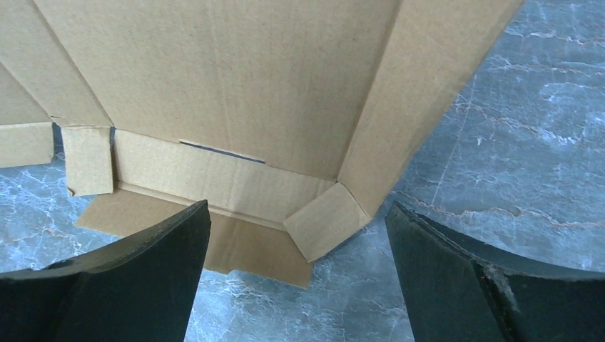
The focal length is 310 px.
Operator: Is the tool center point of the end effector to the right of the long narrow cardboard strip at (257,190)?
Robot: Yes
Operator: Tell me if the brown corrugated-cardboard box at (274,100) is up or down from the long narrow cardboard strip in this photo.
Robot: Up
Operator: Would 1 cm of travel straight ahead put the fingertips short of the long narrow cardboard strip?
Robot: Yes
